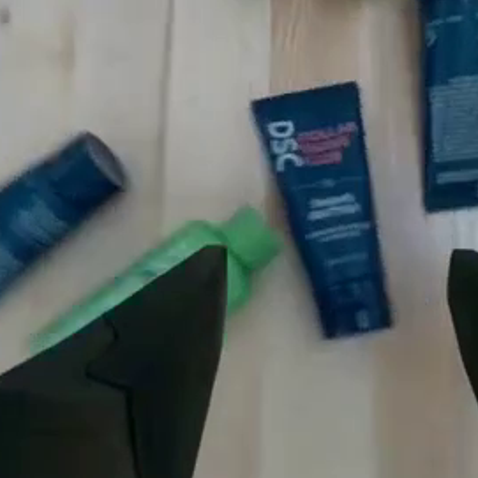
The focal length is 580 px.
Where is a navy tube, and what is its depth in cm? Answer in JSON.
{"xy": [318, 205], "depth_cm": 22.0}
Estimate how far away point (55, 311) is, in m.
0.23
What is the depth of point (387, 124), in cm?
24.7
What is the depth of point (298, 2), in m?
0.26
